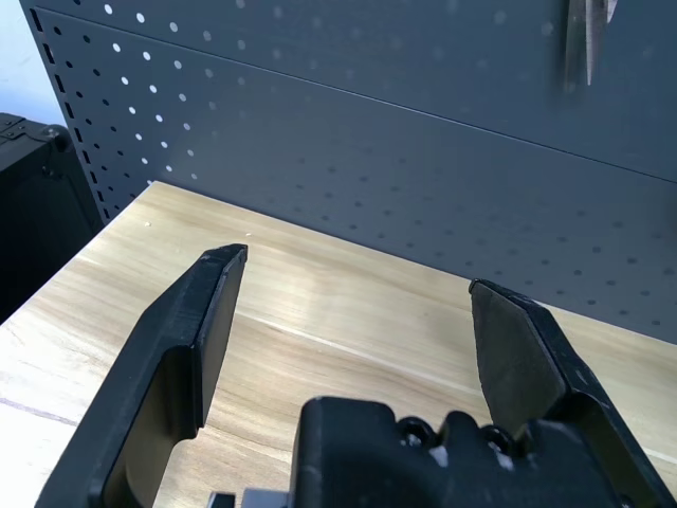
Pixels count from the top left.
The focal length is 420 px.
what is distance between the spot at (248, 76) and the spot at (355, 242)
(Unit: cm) 15 centimeters
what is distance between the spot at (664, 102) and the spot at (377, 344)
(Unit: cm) 21 centimeters
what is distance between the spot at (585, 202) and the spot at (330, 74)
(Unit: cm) 18 centimeters
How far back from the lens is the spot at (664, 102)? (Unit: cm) 21 centimeters
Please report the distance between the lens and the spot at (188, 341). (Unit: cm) 8 centimeters
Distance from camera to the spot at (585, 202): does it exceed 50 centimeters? no
